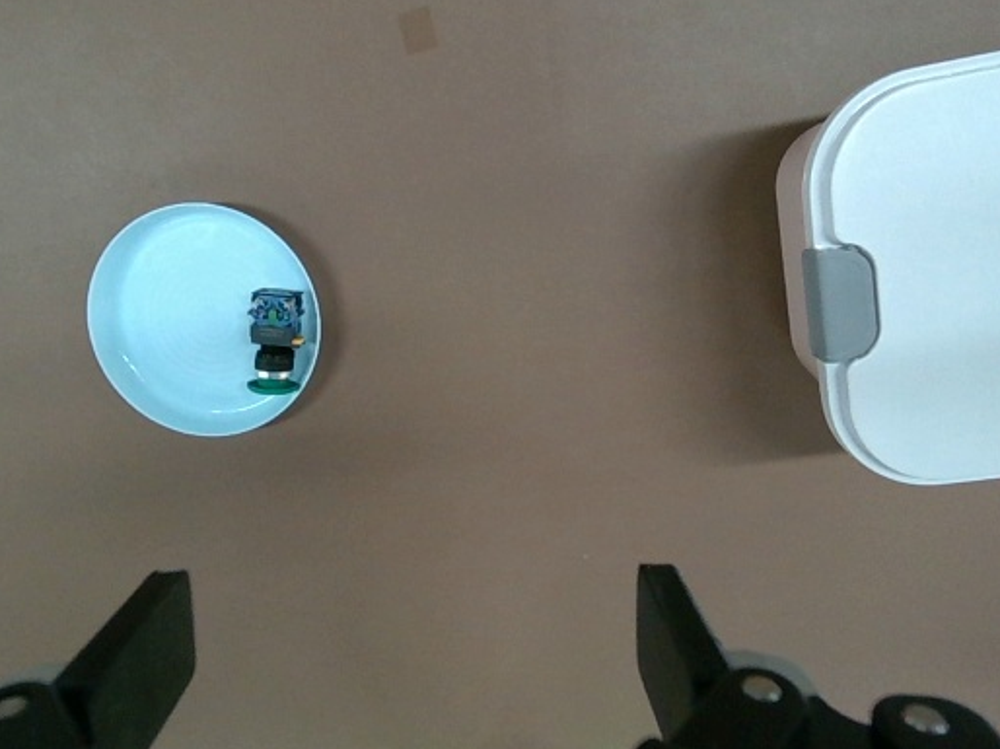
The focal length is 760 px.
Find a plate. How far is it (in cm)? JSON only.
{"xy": [174, 283], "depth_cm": 59.4}
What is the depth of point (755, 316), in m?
0.572
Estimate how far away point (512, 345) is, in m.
0.589
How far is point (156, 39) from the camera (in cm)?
56.4
